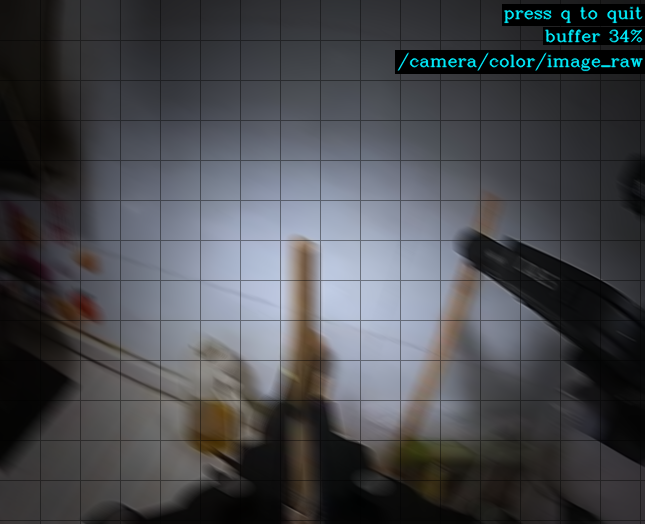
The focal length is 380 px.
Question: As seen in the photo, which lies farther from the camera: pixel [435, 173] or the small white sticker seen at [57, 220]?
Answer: the small white sticker seen at [57, 220]

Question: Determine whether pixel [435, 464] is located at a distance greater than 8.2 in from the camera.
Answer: yes

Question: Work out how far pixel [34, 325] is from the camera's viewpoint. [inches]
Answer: 22.7 in

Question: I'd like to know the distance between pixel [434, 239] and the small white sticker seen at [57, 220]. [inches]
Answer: 19.7 in

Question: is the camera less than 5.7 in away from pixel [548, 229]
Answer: no

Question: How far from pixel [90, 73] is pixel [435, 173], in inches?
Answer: 15.1 in

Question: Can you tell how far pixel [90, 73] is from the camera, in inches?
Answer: 13.1 in

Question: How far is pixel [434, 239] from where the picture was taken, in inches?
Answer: 13.4 in

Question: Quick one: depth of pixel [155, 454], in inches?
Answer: 17.6 in

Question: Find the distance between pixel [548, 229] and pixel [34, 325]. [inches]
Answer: 32.9 in

